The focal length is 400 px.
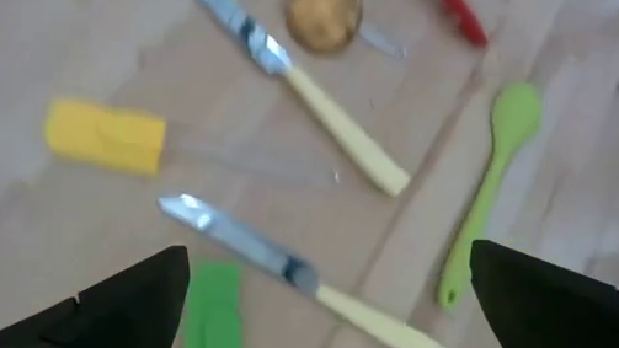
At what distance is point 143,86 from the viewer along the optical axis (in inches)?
8.78

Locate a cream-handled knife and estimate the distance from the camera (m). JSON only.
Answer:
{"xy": [298, 283], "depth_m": 0.236}

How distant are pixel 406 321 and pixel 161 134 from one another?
194 millimetres

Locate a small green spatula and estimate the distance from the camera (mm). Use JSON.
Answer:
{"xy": [214, 330], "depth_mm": 214}

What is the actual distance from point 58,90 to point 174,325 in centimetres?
17.1

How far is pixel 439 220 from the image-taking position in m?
0.288

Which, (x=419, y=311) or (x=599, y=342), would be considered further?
(x=419, y=311)

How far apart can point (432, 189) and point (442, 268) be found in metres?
0.056

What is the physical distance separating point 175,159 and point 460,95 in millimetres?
219

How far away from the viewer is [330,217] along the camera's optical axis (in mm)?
254

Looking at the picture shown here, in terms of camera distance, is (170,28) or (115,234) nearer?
(115,234)

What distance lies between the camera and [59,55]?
208mm

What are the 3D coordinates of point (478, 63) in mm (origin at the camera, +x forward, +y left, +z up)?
(327, -134, 88)

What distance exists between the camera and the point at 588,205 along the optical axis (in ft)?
1.151

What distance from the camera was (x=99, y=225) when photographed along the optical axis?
0.202m

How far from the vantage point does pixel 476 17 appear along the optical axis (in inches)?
12.33

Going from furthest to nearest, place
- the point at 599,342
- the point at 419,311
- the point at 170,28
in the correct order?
1. the point at 419,311
2. the point at 170,28
3. the point at 599,342

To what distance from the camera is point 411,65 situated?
0.985ft

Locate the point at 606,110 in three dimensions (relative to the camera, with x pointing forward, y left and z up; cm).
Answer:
(38.0, -27.2, 5.9)
